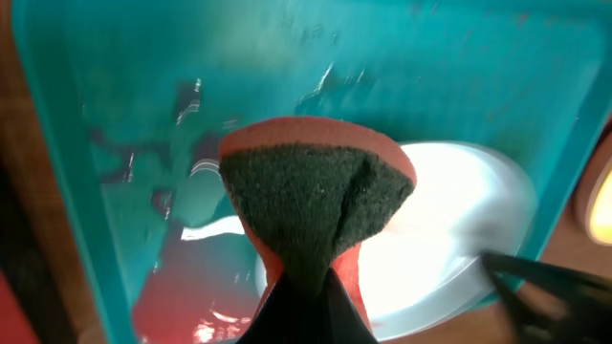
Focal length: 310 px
1. Which would the camera see as farther away: point <455, 98> or point <352, 71>?
point <455, 98>
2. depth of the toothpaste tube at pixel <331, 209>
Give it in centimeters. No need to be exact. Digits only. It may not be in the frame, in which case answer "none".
none
